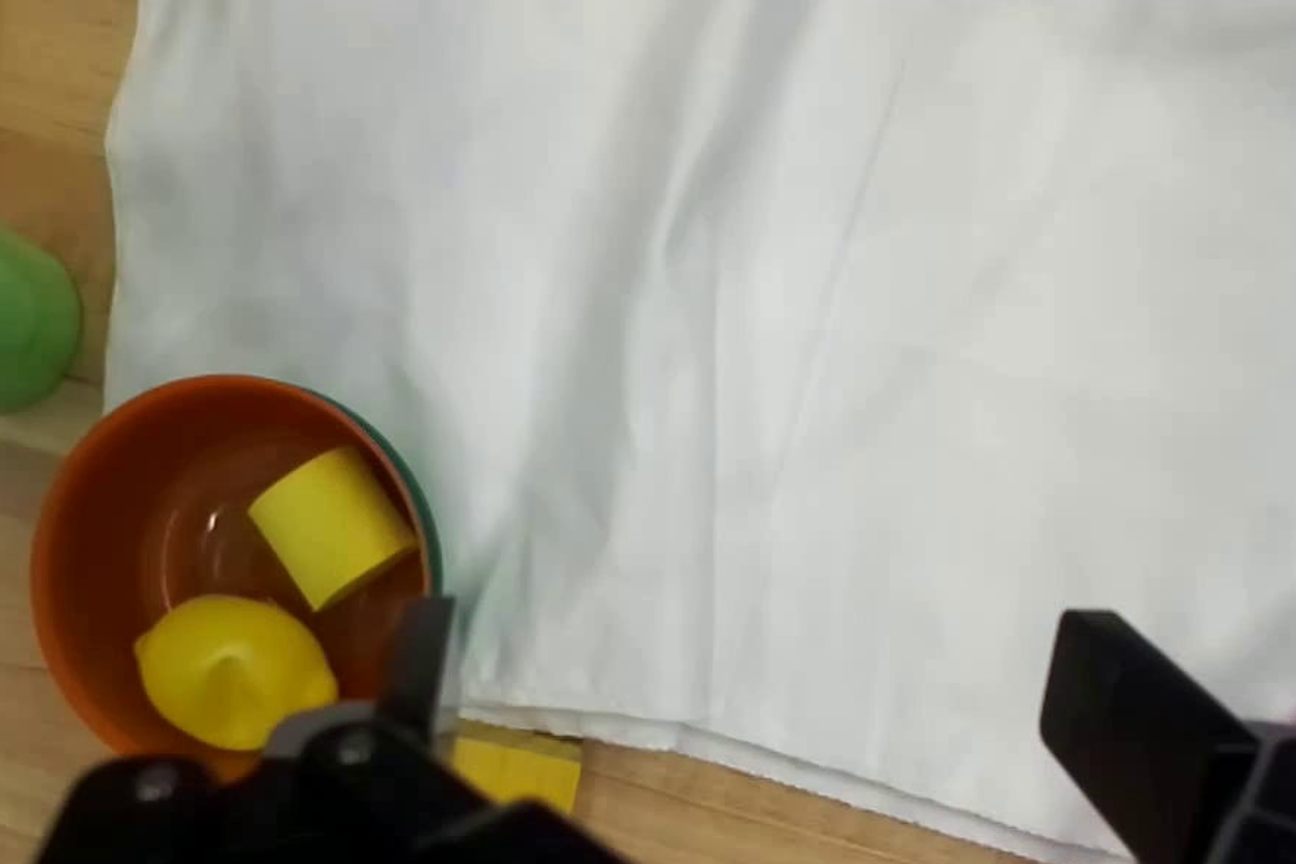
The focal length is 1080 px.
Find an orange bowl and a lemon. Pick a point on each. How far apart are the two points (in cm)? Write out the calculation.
Orange bowl: pixel (105, 532), depth ≈ 32.9 cm
Lemon: pixel (229, 674), depth ≈ 30.6 cm
Gap across the image ≈ 6.0 cm
Depth gap = 32.9 − 30.6 = 2.3 cm
Straight-line distance = √(gap across the image² + depth gap²) = √(6.0² + 2.3²) = 6.4 cm
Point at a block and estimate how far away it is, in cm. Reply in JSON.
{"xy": [520, 766], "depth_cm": 32.2}
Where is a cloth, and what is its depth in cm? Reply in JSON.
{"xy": [868, 396], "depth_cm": 36.7}
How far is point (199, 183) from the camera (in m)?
0.36
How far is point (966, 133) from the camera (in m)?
0.37
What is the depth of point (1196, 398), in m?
0.36
